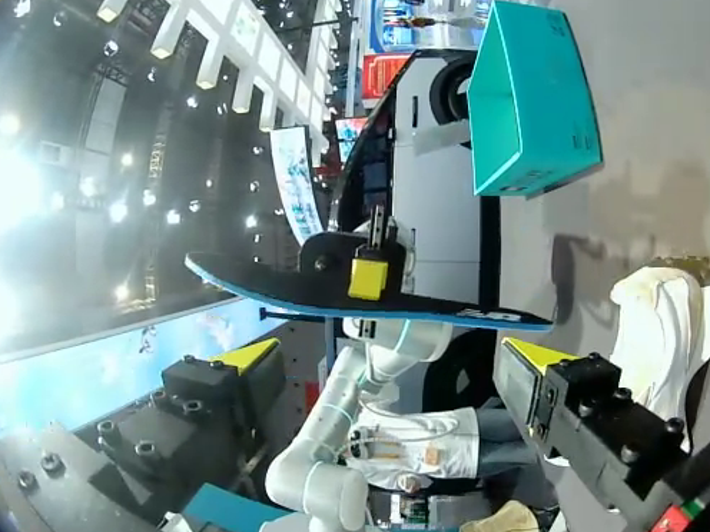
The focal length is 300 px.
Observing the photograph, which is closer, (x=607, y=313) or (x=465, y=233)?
(x=607, y=313)

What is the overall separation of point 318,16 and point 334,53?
53.48 inches

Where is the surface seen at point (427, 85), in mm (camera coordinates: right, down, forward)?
(666, -1751, 2506)

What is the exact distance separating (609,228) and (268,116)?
25.951 feet

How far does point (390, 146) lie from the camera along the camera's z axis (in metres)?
2.675

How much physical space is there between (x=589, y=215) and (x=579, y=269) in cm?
9.7

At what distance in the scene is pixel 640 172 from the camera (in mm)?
230

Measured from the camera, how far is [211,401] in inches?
2.85

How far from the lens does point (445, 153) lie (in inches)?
99.11

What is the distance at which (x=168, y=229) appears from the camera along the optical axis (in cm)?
502.8

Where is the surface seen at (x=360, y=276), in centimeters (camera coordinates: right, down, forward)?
(0.5, 1.0, 29.2)

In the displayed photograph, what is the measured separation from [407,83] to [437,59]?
44.9cm

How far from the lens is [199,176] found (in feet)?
18.251

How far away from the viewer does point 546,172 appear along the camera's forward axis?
0.411 meters

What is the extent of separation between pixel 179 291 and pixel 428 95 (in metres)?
5.525

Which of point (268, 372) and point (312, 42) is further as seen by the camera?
point (312, 42)

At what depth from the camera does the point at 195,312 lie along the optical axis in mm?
5601

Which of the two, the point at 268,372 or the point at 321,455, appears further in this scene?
the point at 321,455

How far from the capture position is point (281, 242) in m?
7.874

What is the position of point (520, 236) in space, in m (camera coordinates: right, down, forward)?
(0.446, -0.074, 0.734)

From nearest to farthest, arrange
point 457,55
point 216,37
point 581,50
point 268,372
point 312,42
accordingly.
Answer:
point 268,372 < point 581,50 < point 457,55 < point 216,37 < point 312,42

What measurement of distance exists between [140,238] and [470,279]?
5319 millimetres

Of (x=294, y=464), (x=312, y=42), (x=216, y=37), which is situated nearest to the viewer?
(x=294, y=464)
